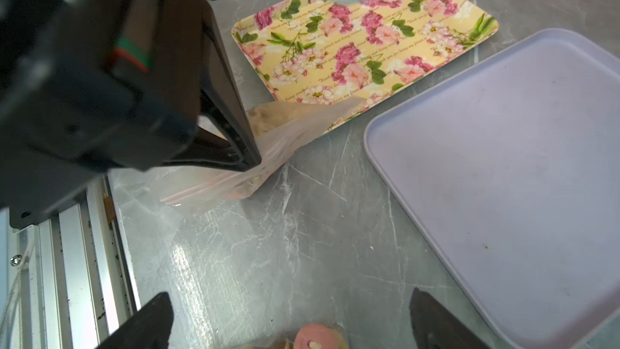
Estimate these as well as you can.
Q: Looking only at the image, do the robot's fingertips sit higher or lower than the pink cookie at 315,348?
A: higher
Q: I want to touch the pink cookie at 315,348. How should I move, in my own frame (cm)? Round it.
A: 2 cm right, then 10 cm down, then 4 cm forward
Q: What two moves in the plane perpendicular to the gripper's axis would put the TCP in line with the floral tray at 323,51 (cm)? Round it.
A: 4 cm right, then 7 cm up
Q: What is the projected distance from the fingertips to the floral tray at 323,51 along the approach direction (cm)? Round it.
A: around 29 cm
